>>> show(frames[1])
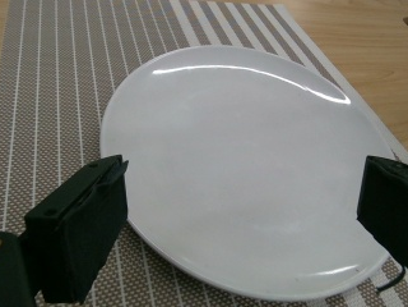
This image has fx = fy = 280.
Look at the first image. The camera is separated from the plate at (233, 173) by 18 centimeters.
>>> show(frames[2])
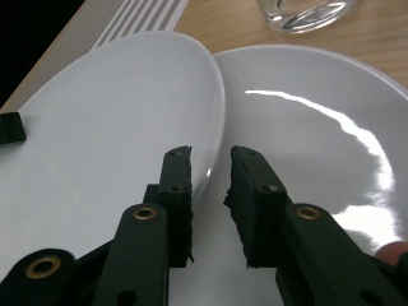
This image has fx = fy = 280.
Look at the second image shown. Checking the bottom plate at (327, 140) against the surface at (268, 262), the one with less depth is the surface at (268, 262).
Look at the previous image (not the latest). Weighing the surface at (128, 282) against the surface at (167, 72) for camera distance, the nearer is the surface at (128, 282).
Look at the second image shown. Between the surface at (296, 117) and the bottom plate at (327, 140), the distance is 2 centimeters.
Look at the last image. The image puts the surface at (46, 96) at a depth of 22 centimeters.
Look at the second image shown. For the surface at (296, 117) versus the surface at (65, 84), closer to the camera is the surface at (296, 117).
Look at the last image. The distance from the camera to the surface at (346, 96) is 12 centimeters.
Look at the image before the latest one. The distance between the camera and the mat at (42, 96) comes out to 20 centimeters.
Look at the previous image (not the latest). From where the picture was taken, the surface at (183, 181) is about 17 centimeters away.
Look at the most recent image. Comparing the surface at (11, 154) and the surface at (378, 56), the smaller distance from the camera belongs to the surface at (378, 56).
